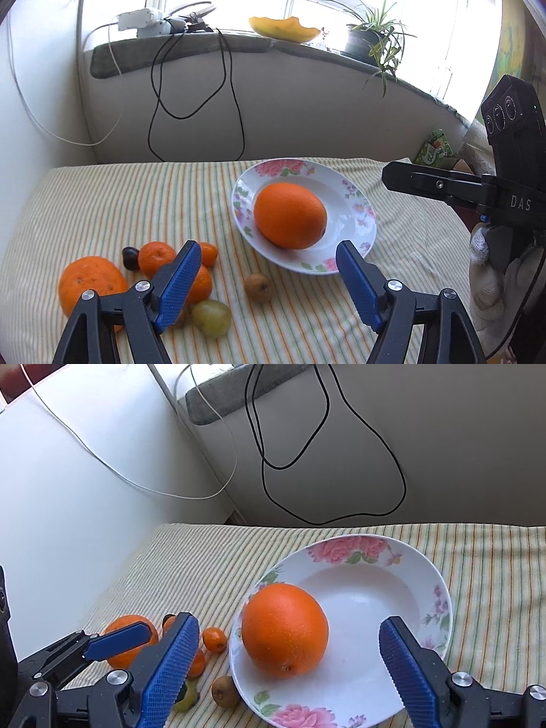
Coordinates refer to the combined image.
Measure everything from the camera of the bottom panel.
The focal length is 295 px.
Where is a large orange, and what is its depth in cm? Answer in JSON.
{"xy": [285, 630], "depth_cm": 18.7}
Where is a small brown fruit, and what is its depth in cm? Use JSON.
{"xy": [224, 691], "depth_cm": 21.6}
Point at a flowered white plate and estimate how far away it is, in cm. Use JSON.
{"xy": [423, 575], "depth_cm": 20.9}
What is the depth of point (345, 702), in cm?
17.7
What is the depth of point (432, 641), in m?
0.17
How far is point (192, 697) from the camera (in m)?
0.23
